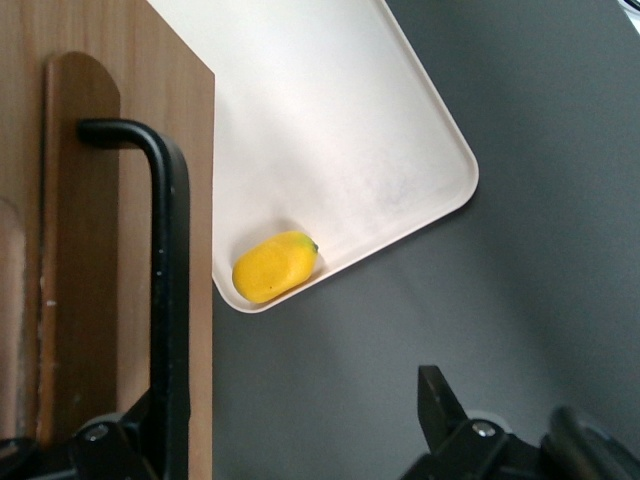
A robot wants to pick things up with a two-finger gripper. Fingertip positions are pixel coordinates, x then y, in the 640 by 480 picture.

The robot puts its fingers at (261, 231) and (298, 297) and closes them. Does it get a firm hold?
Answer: Yes

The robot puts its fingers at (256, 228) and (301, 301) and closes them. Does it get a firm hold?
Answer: Yes

